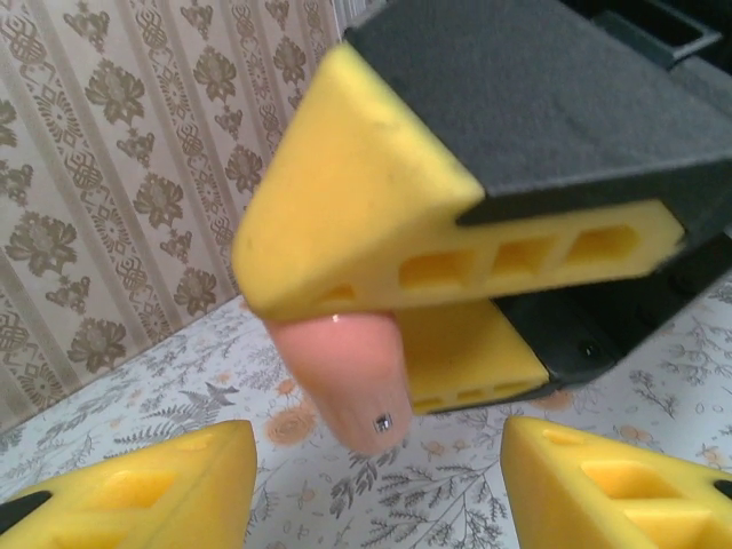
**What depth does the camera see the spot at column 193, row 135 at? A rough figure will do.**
About 24 inches from the camera.

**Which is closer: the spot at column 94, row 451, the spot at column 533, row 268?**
the spot at column 533, row 268

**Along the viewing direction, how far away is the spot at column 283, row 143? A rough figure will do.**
The spot at column 283, row 143 sits about 3 inches away.

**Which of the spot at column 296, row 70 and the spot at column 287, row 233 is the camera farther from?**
The spot at column 296, row 70 sits farther back.

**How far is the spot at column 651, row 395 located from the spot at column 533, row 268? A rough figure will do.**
My estimate is 14 inches.

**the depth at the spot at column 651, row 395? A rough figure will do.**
14 inches.

